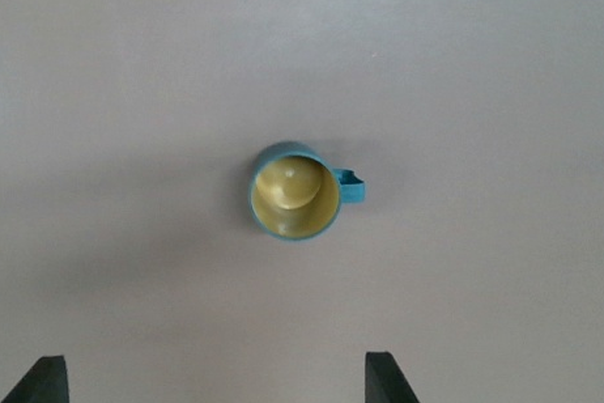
Input: For a 60 mm opening, is the cup at (297, 192) narrow enough? Return JSON.
Output: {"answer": false}
Input: What's the distance to the cup at (297, 192) from the camera position, in millimetres? Return JSON.
Output: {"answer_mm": 533}
